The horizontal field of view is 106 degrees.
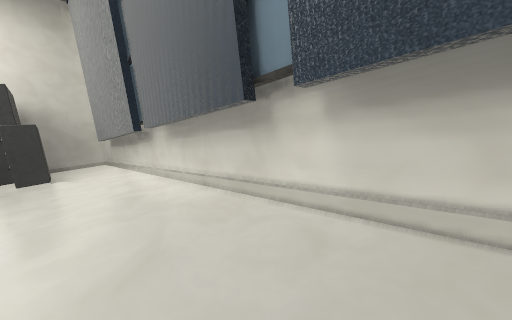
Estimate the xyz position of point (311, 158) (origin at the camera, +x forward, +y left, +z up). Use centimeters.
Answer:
(103.9, -29.7, 0.8)

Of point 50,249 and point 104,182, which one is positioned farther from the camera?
point 104,182

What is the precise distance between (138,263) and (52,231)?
81.6cm

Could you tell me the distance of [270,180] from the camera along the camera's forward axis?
127.0 cm

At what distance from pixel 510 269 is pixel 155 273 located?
1.027m

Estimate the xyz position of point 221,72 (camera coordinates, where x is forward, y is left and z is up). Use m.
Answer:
(1.083, 0.193, 0.488)

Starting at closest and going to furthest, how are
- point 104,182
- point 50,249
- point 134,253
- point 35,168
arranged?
point 134,253, point 50,249, point 104,182, point 35,168

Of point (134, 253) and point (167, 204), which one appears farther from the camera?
point (167, 204)

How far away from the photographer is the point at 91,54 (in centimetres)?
323.7

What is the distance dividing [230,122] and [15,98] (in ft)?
18.545

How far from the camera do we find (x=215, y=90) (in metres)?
1.147

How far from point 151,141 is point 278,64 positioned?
2.268 m

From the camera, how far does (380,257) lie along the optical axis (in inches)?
24.10

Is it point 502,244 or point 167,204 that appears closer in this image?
point 502,244

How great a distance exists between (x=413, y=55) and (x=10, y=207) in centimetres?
300.6

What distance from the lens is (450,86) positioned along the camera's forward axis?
644 mm

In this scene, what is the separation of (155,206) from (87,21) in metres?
3.565

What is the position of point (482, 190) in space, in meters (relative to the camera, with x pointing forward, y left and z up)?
(0.635, -0.742, -0.100)

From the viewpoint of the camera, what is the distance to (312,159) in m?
1.036

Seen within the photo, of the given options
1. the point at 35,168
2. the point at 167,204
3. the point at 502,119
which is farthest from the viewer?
the point at 35,168

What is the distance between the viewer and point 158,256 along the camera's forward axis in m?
0.747

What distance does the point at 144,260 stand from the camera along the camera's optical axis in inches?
28.79

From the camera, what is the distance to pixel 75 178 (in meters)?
3.184
